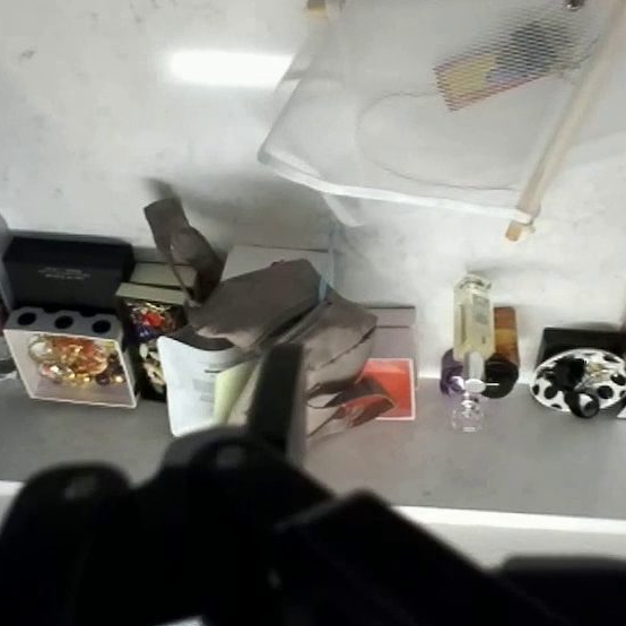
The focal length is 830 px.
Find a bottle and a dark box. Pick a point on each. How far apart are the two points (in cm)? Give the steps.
Bottle: pixel (471, 289), depth ≈ 75.8 cm
Dark box: pixel (70, 270), depth ≈ 75.1 cm
Offset across the image ≈ 36.5 cm
Depth offset = 75.8 − 75.1 = 0.7 cm
Straight-line distance = √(offset across the image² + depth offset²) = √(36.5² + 0.7²) = 36.5 cm
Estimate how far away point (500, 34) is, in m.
0.58
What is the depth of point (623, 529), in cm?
78.0
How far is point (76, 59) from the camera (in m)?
0.63
